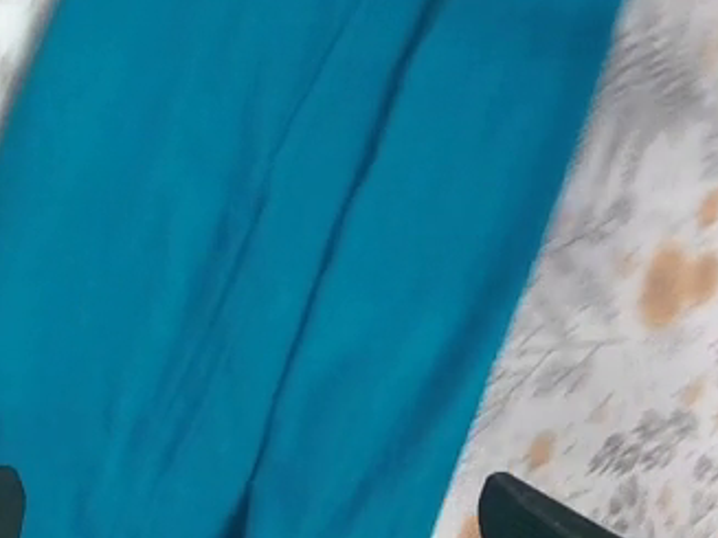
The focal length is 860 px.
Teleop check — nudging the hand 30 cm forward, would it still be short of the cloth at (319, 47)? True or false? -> false
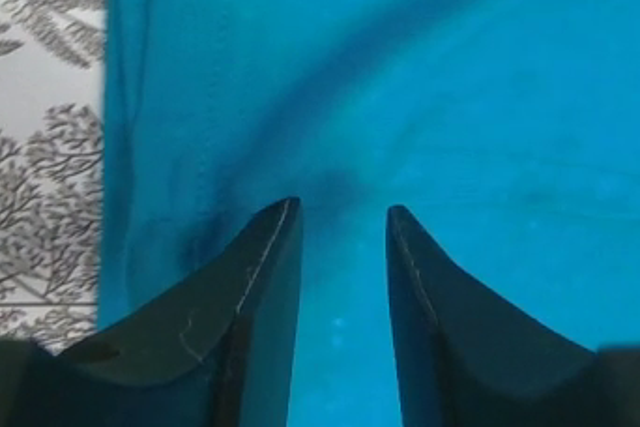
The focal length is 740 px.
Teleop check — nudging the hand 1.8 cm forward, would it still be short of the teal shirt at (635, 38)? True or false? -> true
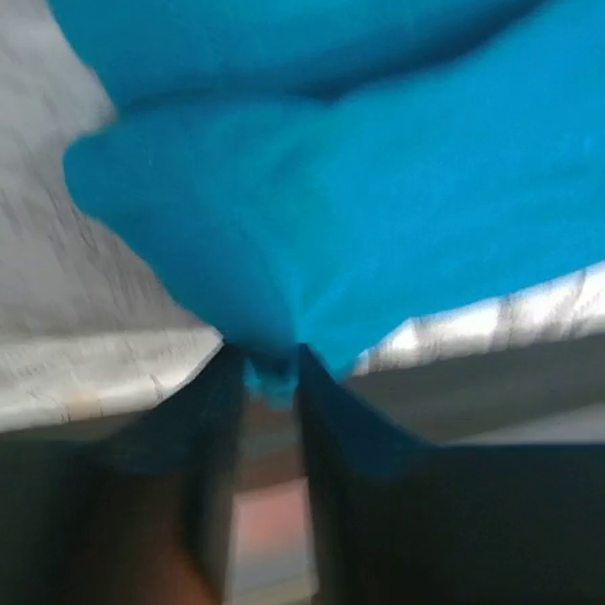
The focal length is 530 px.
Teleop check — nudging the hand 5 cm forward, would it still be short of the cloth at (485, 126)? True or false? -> false
